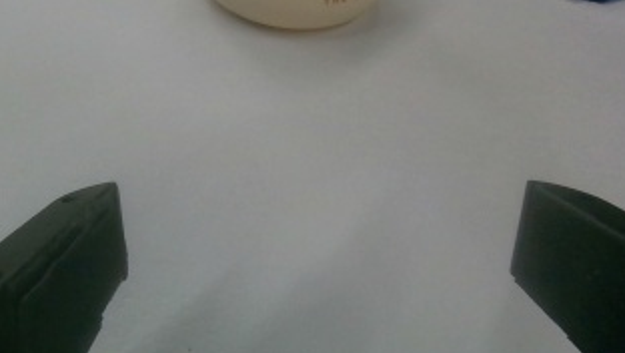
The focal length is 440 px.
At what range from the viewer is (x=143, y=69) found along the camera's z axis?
7.54 inches

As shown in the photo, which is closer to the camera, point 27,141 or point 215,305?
point 215,305

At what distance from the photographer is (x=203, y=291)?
0.132 meters

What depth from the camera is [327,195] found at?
161mm

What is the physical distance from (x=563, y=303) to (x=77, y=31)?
0.727ft

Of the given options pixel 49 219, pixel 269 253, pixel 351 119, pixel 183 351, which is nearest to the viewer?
pixel 49 219

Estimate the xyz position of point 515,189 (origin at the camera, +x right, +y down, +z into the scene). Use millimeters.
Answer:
(78, 5, 175)

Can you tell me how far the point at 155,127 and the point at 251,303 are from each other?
8.3 centimetres

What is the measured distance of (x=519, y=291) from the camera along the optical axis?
0.147 m

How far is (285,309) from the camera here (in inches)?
5.19

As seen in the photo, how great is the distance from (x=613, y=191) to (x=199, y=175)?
16.2 cm

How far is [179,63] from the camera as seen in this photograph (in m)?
0.197

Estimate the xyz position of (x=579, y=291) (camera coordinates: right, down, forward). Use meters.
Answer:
(0.047, 0.020, 0.081)

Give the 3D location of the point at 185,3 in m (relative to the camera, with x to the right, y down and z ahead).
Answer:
(-0.069, -0.094, 0.228)

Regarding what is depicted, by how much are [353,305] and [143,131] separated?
10.4cm

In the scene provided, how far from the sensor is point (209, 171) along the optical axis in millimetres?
160

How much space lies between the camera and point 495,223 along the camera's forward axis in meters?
0.163

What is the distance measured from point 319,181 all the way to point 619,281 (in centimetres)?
10.4

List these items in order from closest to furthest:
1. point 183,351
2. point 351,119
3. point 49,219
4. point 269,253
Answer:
1. point 49,219
2. point 183,351
3. point 269,253
4. point 351,119

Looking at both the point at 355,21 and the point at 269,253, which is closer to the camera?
the point at 269,253

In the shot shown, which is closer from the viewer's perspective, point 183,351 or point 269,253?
point 183,351

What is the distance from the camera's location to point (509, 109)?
205 mm

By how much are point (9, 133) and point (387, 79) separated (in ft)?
0.536
